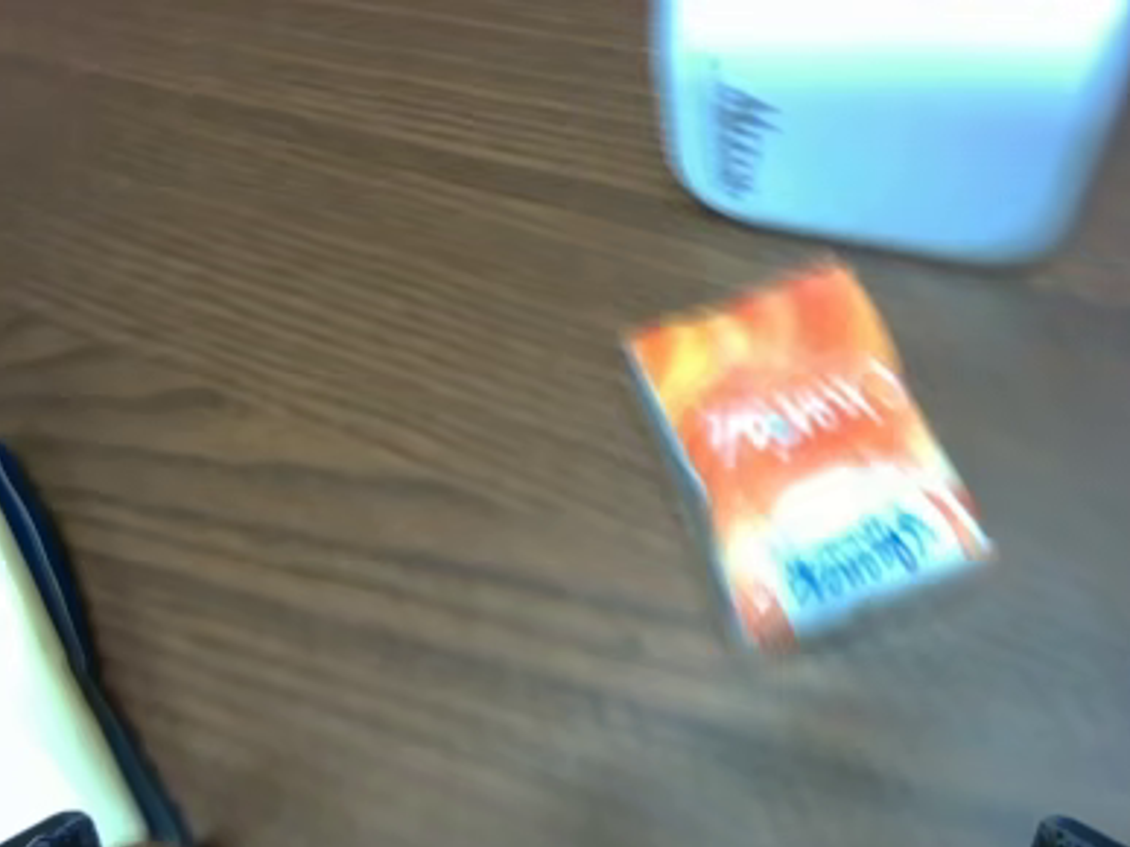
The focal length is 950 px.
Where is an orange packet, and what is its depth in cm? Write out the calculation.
Position in the image: (836, 509)
Opposite edges: (690, 496), (915, 406)
Size in the image = √((915 - 690)² + (496 - 406)²) = 242 px
Real size ≈ 4.9 cm
Depth = focal length × real size / size in the image = 950 × 4.9 / 242 = 19.2 cm
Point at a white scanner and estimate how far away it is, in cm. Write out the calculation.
Position in the image: (880, 121)
Opposite edges: (664, 131), (1108, 131)
Size in the image = 1108 - 664 = 444 px
Real size ≈ 9.5 cm
Depth = focal length × real size / size in the image = 950 × 9.5 / 444 = 20.3 cm
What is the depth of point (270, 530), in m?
0.26
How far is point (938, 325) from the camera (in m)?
0.22
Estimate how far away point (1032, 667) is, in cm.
19.6
